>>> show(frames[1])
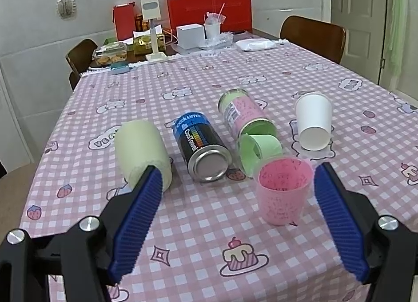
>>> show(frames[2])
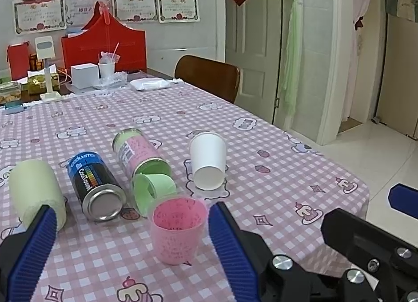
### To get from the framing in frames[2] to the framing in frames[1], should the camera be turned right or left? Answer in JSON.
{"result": "left"}

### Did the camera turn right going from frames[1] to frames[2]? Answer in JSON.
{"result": "yes"}

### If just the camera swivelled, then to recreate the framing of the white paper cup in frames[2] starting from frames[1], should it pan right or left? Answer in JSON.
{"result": "right"}

